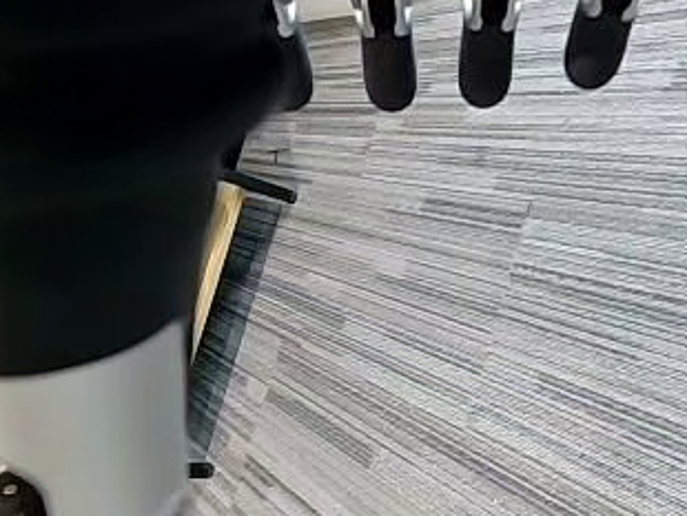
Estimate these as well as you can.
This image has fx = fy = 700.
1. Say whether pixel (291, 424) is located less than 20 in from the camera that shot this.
No
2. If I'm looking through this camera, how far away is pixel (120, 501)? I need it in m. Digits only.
0.07
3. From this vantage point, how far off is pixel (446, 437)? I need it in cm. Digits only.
86
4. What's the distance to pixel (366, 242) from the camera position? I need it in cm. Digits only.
107
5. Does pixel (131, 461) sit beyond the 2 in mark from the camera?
Yes
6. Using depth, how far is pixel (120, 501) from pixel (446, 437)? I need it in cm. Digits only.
82
